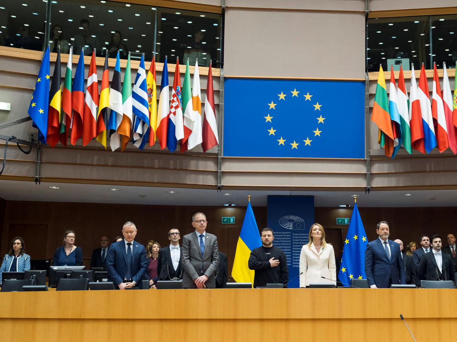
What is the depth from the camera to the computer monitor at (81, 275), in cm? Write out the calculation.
Edge pixels: (70, 275), (93, 276)
Physical size across the line of sight ≈ 28.3 cm
Size in the image = √((93 - 70)² + (276 - 275)²) = 23 px
Focal length ≈ 520 px
Depth = focal length · physical size / size in the image = 520 · 28.3 / 23 = 639.8 cm
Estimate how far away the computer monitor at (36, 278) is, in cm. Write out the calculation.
Edge pixels: (24, 277), (46, 277)
Physical size across the line of sight ≈ 26.1 cm
Size in the image = 46 - 24 = 22 px
Depth = focal length · physical size / size in the image = 520 · 26.1 / 22 = 616.9 cm
